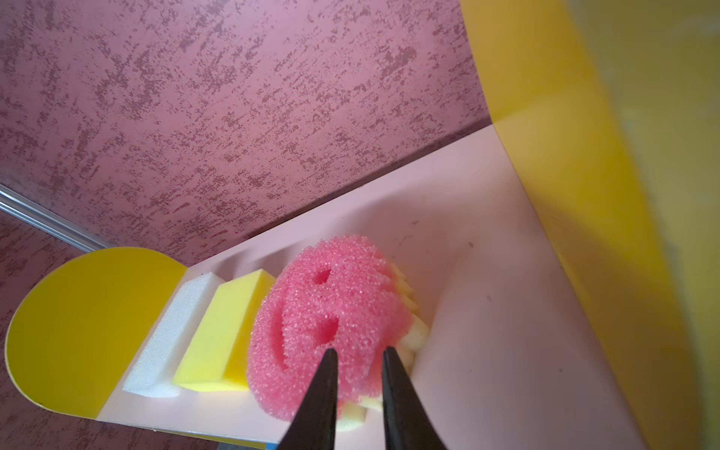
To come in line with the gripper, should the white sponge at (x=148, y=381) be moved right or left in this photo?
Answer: Right.
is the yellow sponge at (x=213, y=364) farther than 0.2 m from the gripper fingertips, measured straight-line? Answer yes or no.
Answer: No.
